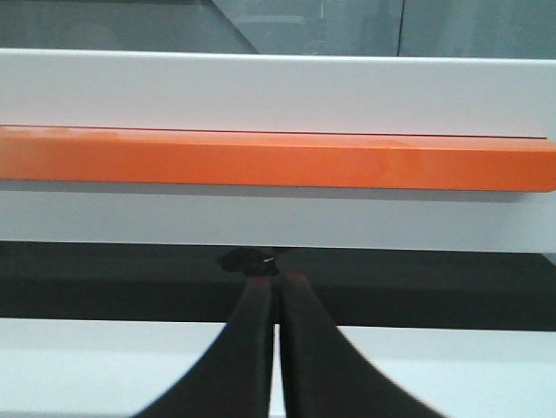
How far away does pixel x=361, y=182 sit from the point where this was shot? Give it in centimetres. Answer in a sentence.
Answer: Looking through the camera, pixel x=361, y=182 is about 22.5 cm away.
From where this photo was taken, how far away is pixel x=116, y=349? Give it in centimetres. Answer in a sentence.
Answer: Pixel x=116, y=349 lies at roughly 25.1 cm from the camera.
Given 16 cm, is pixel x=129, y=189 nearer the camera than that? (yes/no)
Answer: no
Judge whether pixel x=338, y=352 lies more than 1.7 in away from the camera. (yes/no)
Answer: yes
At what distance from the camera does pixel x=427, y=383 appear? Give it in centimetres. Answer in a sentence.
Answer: Pixel x=427, y=383 has a depth from the camera of 23.7 cm.
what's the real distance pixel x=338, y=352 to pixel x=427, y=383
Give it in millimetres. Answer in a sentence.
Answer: Pixel x=338, y=352 and pixel x=427, y=383 are 179 mm apart.
